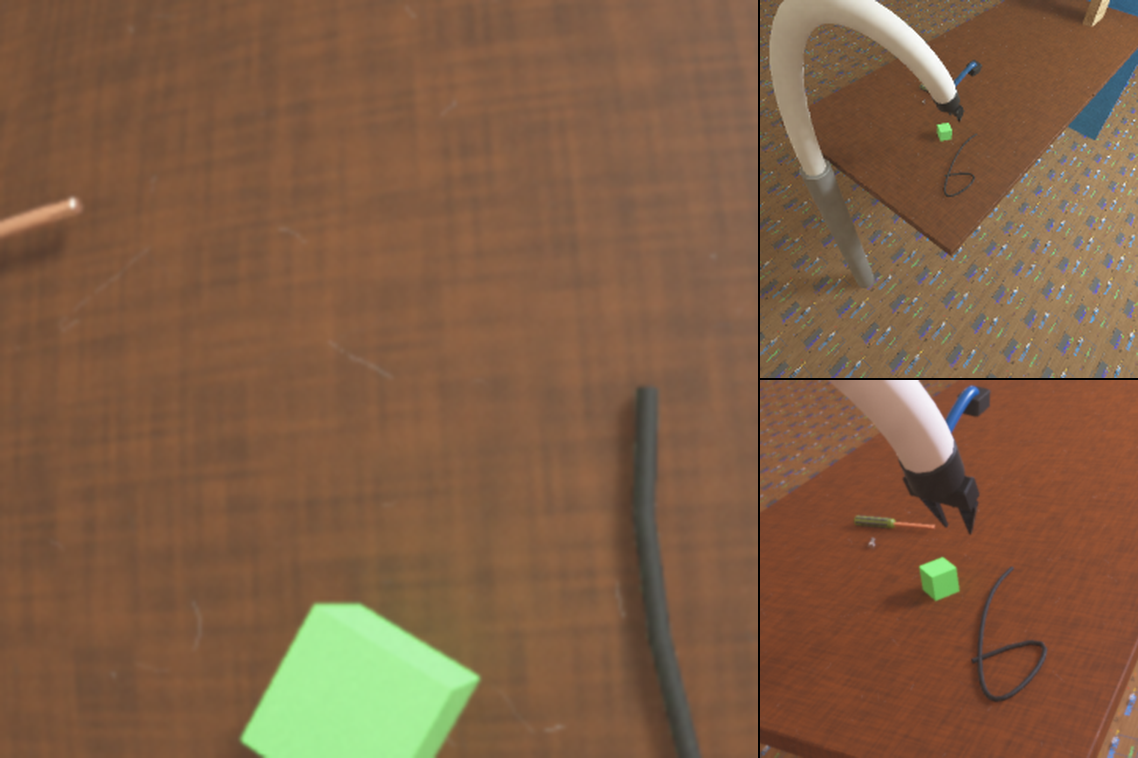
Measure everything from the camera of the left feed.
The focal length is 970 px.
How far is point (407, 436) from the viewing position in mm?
276

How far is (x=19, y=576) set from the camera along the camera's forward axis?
301 millimetres

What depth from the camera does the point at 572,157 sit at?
282 mm

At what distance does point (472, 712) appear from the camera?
25.3 cm

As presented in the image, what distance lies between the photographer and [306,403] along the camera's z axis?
11.28 inches

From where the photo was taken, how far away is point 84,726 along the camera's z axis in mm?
283

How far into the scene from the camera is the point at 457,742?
0.827 ft

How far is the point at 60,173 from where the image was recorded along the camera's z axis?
333mm
